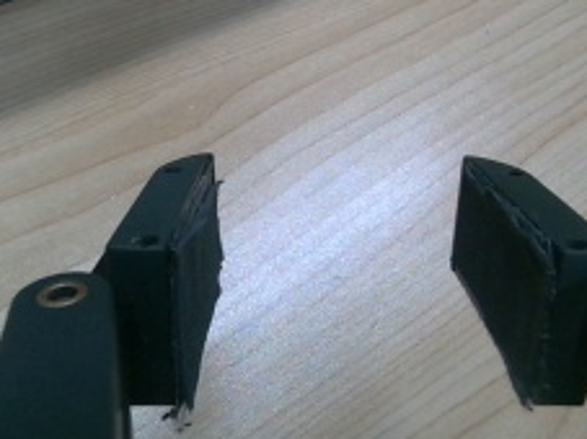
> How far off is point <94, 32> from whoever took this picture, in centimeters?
18.6
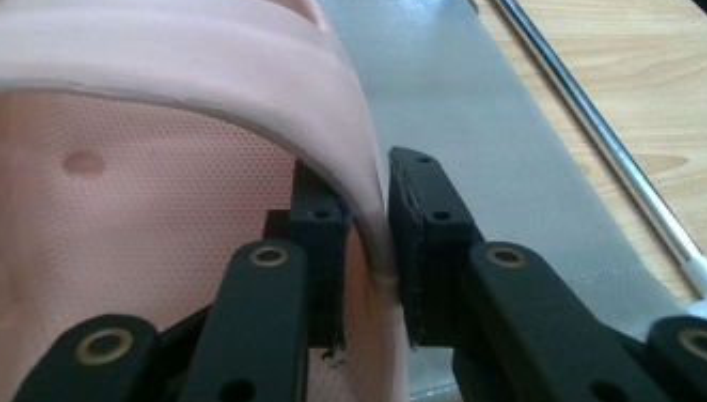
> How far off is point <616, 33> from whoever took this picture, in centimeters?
30.8
